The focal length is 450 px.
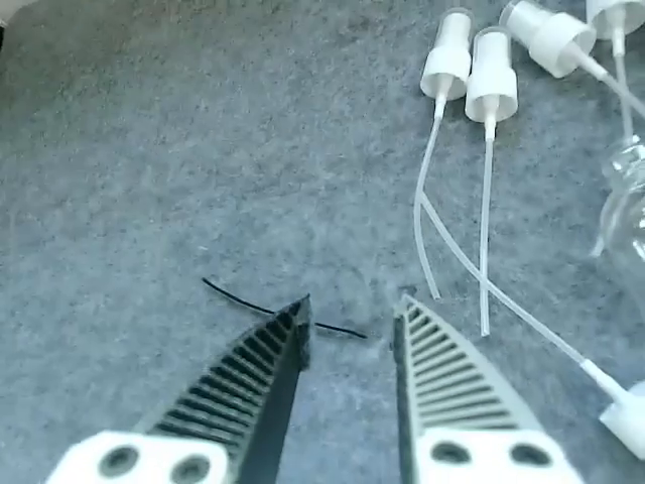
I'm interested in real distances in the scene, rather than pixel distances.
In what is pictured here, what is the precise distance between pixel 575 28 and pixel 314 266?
161 millimetres

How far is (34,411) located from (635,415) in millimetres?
344

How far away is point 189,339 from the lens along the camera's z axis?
26.7 cm

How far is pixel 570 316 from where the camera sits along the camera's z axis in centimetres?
18.5

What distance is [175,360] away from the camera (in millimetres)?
268

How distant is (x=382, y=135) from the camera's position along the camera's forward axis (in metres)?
0.247

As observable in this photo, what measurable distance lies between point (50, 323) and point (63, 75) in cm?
23.0

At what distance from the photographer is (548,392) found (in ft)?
0.597

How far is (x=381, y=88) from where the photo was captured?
0.838 feet

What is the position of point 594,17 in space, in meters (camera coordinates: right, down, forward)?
(0.120, -0.098, 0.200)

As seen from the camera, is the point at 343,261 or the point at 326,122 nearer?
the point at 343,261

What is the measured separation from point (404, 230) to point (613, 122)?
0.101 m

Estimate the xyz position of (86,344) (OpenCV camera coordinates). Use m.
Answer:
(-0.157, 0.069, 0.305)

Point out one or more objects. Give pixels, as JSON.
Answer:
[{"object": "black cable tie", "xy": [231, 295]}]

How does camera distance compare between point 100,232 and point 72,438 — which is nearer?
point 72,438

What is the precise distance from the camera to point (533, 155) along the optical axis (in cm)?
20.8

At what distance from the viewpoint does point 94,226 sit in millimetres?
335

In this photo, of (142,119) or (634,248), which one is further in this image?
(142,119)
